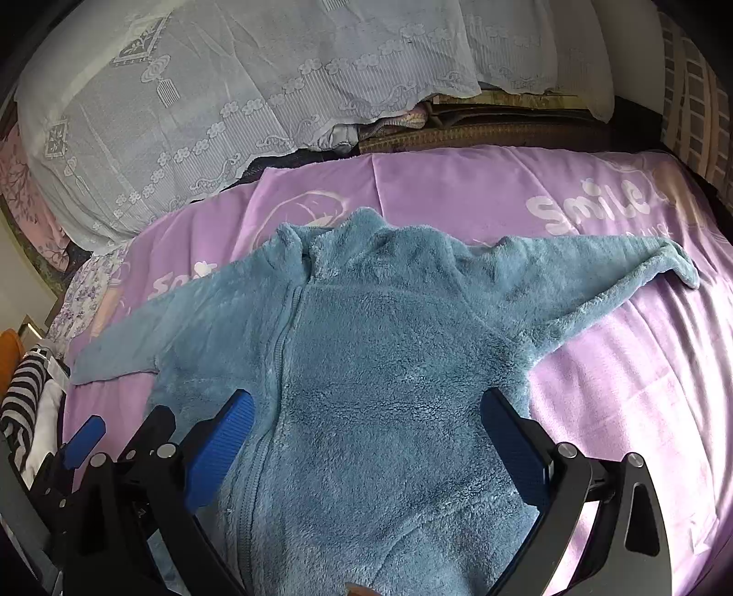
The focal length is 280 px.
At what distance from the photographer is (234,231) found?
44.1cm

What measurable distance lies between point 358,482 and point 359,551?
0.05m

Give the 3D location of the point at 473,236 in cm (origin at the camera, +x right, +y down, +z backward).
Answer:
(12.1, -8.9, -30.5)

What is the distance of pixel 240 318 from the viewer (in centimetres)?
28.6

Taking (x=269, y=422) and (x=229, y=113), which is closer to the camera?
(x=269, y=422)

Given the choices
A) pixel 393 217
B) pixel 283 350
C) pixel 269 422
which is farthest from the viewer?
pixel 393 217

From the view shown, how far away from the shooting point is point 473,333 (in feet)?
0.68

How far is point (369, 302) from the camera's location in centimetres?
25.0

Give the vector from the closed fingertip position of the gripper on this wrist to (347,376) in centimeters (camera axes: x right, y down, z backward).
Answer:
(-1.8, 1.1, -7.8)

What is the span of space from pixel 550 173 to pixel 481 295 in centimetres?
27.9

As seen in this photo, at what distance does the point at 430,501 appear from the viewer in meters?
0.14

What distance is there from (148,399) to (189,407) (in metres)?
0.08

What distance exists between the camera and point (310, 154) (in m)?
0.60

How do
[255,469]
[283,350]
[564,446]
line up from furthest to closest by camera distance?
1. [283,350]
2. [255,469]
3. [564,446]

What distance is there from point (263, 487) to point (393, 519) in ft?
0.30

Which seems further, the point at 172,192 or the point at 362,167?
the point at 172,192

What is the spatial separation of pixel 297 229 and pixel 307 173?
20.0 centimetres

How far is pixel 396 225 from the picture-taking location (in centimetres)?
35.0

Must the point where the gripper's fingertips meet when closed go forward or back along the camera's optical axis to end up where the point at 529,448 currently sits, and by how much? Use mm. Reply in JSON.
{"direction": "back", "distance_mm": 59}

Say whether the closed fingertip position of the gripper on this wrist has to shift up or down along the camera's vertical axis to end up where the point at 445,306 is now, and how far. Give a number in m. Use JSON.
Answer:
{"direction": "up", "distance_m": 0.042}

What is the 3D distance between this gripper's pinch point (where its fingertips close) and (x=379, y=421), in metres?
0.06

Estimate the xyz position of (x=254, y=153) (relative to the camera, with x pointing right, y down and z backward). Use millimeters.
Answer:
(-285, -395, -583)

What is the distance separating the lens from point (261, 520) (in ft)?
0.47

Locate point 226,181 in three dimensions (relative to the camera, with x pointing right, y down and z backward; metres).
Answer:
(-0.377, -0.347, -0.622)

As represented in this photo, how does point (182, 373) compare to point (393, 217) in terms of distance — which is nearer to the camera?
point (182, 373)

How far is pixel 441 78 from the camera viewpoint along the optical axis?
1.372 ft

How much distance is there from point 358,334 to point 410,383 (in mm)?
61
